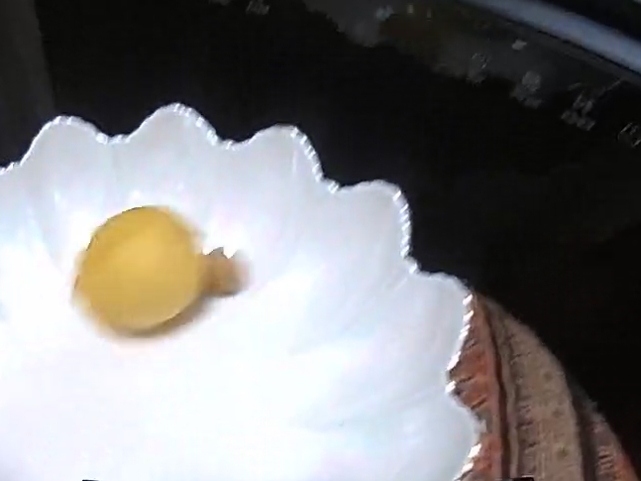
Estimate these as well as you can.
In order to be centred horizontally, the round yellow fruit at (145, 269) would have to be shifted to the right.
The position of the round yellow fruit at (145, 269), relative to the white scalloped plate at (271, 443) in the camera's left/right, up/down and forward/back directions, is 0.056 meters to the left, 0.075 meters up and 0.005 meters forward.
